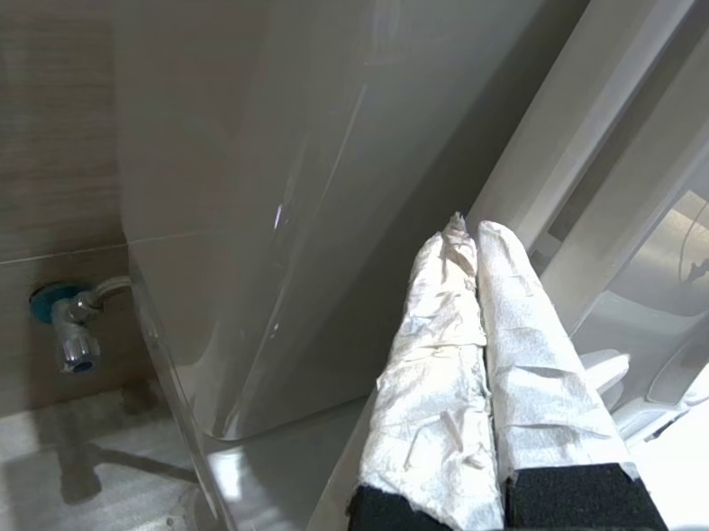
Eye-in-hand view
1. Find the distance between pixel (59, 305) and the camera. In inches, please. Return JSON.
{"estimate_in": 21.9}
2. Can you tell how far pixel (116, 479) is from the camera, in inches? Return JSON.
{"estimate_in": 27.3}
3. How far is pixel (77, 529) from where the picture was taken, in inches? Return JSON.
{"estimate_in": 25.6}
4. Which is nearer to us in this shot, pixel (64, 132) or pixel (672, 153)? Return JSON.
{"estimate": "pixel (672, 153)"}
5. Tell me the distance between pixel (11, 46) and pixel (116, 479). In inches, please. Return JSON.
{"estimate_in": 19.4}
